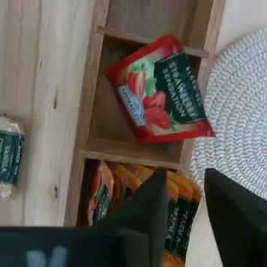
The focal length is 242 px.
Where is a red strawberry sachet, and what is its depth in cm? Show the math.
Pixel: (162, 88)
Edge pixels: (138, 49), (180, 140)
Apparent size = sqrt((180 - 138)^2 + (140 - 49)^2) = 100 px
Physical size ≈ 6.5 cm
Distance = focal length * physical size / apparent size = 242 * 6.5 / 100 = 15.7 cm
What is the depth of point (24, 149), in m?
0.19
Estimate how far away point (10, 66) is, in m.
0.18
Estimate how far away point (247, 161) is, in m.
0.23
